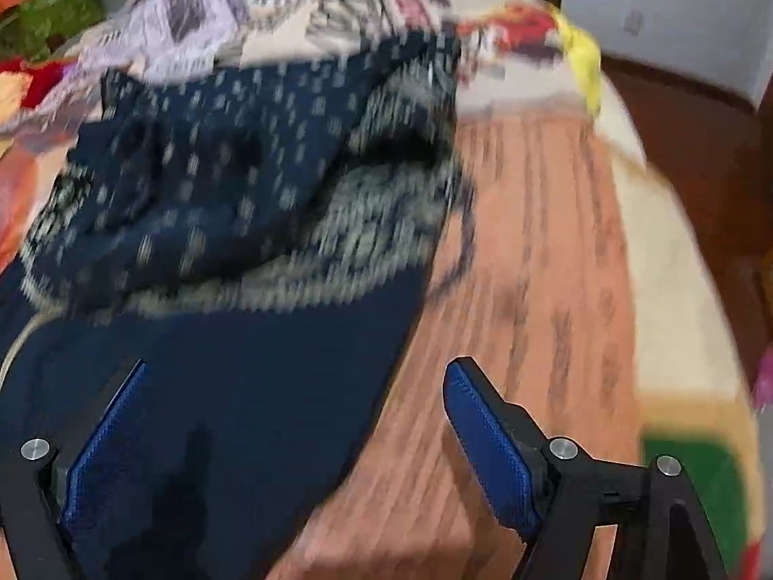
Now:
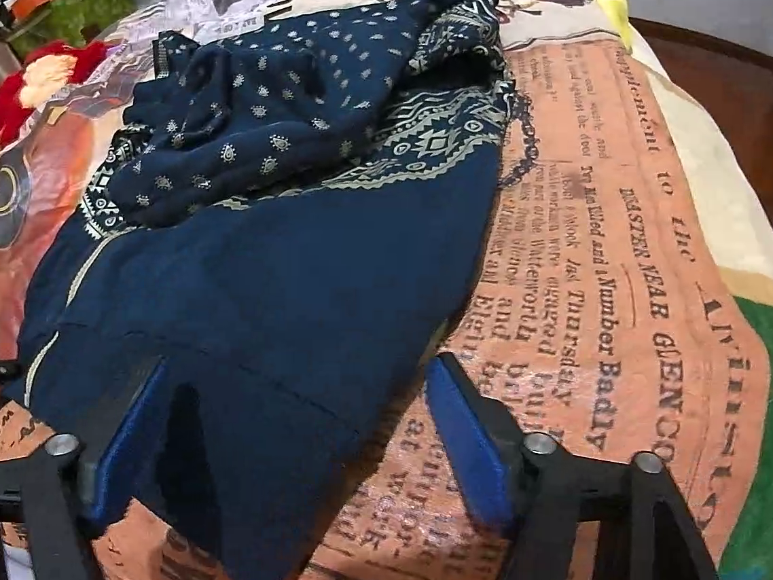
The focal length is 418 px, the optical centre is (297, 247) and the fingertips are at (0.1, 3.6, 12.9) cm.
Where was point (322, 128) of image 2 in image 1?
[246, 220]
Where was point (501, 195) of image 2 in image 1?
[423, 314]
